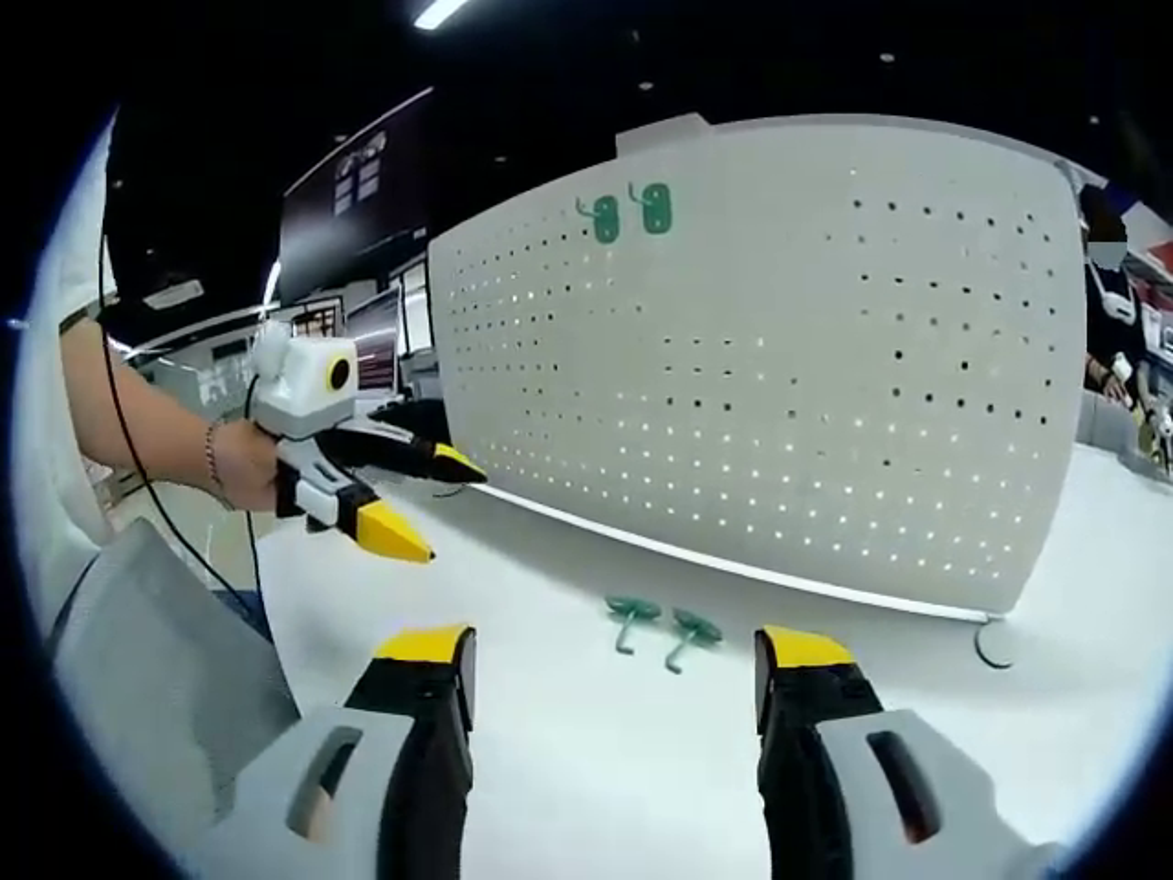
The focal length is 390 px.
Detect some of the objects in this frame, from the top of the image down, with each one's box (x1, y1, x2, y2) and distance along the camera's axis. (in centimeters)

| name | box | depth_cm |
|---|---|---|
| large black screen | [279, 90, 431, 304] | 57.2 |
| white pegboard | [431, 125, 1085, 612] | 22.8 |
| green plastic hook | [627, 182, 673, 235] | 26.7 |
| green plastic hook | [576, 194, 621, 244] | 29.6 |
| green plastic hook | [605, 596, 662, 656] | 29.0 |
| green plastic hook | [665, 609, 724, 675] | 26.4 |

